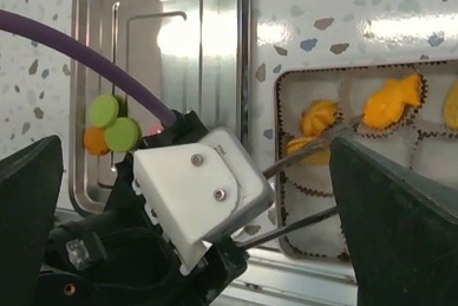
Input: Is there more horizontal room between the orange fish-shaped cookie at pixel (383,111) and the left edge of the photo than between it and the right edge?
Options: no | yes
Output: yes
Input: Sliding the orange fish-shaped cookie at pixel (383,111) straight sideways out of the frame, which way is the longer trip, left or right?
Options: left | right
Output: left
